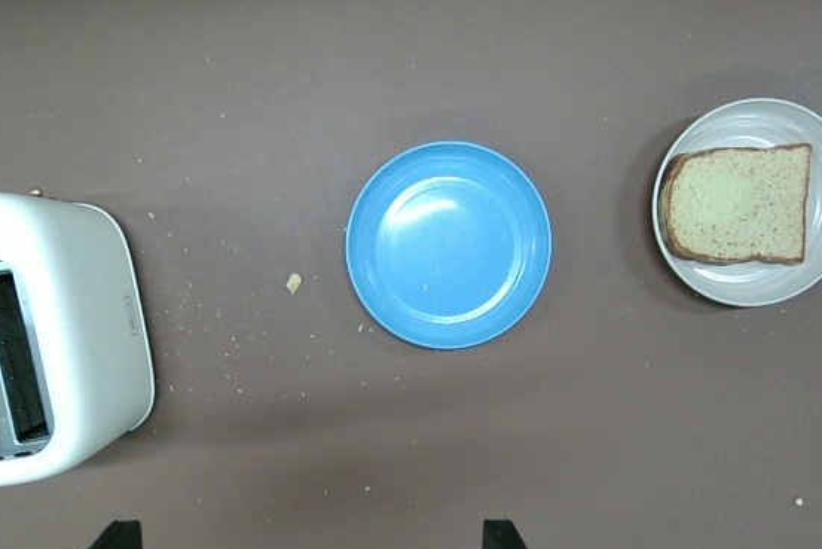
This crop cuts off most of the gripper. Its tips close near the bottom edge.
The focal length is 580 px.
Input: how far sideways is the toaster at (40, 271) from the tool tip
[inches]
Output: 8.6 in left.
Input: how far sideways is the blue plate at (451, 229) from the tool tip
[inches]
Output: 4.3 in right.
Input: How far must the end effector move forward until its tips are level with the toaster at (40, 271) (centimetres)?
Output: 26.5 cm.
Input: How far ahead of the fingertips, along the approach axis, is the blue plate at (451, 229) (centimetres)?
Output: 41.6 cm.
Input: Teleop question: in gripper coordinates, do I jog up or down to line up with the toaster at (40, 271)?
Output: Up.
